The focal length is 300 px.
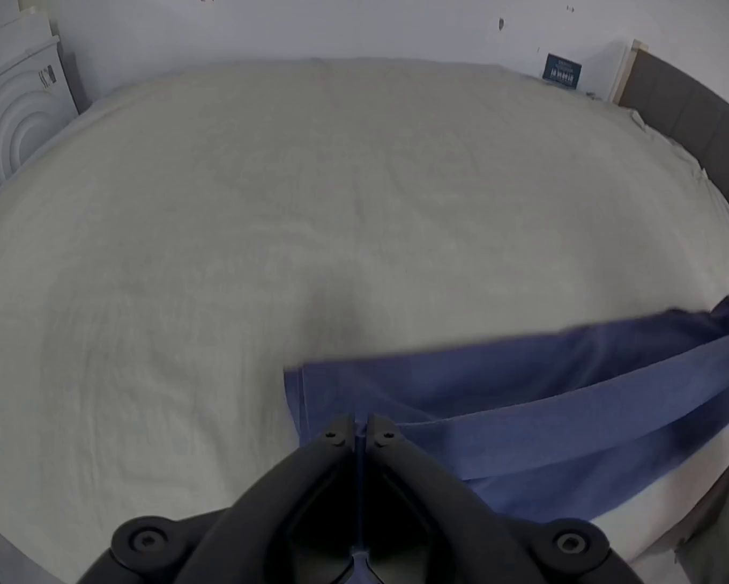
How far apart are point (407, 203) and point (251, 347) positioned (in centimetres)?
20.3

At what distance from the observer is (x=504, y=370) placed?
201mm

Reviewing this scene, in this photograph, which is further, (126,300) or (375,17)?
(375,17)

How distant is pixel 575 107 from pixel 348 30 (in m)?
0.733

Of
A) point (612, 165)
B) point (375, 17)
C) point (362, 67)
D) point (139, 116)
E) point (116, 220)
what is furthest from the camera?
point (375, 17)

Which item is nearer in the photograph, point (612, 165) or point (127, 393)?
point (127, 393)

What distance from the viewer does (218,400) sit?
0.181 meters

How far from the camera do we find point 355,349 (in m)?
0.208

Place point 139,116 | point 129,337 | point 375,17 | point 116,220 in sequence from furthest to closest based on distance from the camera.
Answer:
point 375,17, point 139,116, point 116,220, point 129,337

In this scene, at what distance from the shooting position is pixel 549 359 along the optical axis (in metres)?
0.207

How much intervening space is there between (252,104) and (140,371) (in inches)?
18.94

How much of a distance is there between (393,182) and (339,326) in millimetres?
183

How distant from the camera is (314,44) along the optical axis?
0.767 m

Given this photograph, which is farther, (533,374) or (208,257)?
(208,257)

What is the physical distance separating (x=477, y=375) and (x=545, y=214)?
0.230 m

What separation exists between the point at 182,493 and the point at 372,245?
0.241 metres

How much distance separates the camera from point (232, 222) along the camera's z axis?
10.79 inches

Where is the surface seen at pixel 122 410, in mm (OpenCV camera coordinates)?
(-177, 89, 166)

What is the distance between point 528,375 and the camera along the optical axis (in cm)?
19.9

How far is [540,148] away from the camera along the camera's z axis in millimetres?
411

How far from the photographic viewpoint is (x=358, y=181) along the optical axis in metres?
0.315

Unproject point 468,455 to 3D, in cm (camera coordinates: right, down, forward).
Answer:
(5.5, 8.7, 14.1)

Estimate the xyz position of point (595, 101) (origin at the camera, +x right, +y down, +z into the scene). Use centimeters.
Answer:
(83.5, -67.6, 73.8)
